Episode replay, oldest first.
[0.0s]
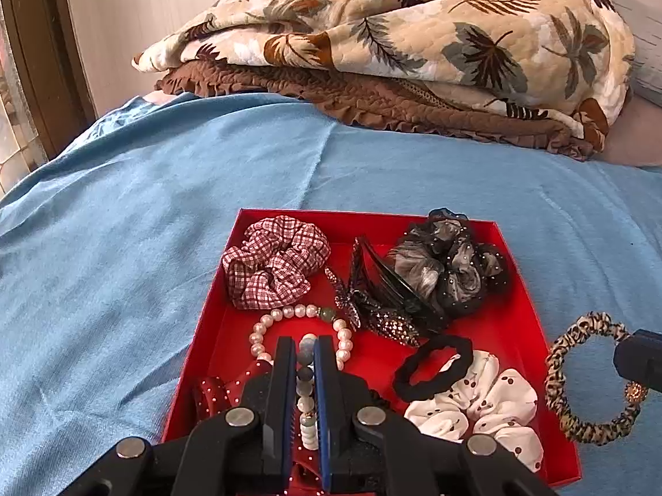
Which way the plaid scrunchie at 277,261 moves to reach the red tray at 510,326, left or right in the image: right.
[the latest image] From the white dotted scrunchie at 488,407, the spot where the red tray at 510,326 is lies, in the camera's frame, 55mm right, 33mm up and 68mm forward.
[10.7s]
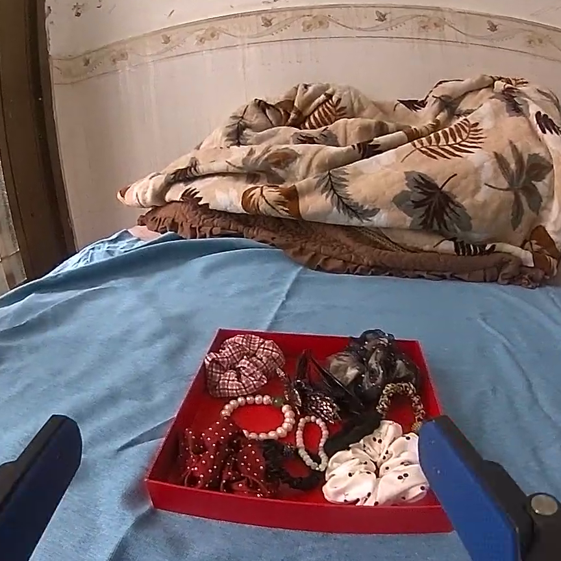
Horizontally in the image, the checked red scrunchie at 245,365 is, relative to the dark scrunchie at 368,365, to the left.
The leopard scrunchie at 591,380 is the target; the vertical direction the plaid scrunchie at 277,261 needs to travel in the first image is down.
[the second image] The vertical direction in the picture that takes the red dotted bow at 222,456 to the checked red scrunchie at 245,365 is up.
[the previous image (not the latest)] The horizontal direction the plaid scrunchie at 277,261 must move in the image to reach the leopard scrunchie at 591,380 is right.
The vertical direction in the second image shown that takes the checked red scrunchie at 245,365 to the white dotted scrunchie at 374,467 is down.
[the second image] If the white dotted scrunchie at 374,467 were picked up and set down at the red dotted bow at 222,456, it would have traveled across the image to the left.
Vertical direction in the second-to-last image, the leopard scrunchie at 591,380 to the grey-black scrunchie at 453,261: up.
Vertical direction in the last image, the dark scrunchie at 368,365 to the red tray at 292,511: down.
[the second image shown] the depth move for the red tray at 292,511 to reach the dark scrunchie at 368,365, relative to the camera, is farther
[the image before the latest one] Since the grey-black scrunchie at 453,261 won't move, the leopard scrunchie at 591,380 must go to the left in the image to meet it.
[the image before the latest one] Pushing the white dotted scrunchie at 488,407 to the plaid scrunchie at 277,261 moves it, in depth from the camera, farther
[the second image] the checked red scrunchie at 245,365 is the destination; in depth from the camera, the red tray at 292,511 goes farther
